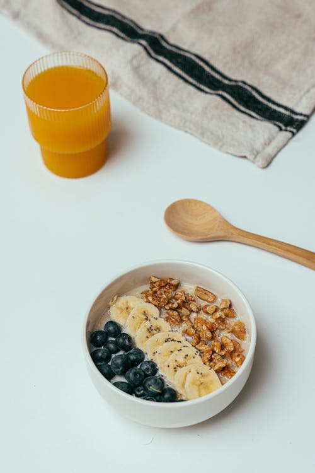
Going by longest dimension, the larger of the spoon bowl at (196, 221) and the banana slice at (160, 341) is the spoon bowl.
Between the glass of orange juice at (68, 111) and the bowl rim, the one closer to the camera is the bowl rim.
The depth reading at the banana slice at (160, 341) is 29.9 inches.
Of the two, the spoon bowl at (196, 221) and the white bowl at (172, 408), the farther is the spoon bowl.
